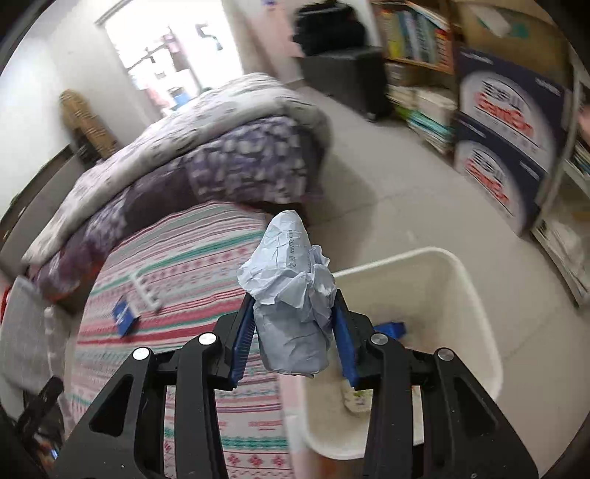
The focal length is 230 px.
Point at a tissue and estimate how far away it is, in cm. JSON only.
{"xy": [287, 276], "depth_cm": 10.1}
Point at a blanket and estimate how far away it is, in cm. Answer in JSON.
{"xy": [253, 97], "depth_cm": 55.0}
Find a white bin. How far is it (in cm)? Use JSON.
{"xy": [424, 288], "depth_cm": 30.1}
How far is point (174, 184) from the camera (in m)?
0.508
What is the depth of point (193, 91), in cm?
198.6
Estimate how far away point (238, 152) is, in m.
0.484
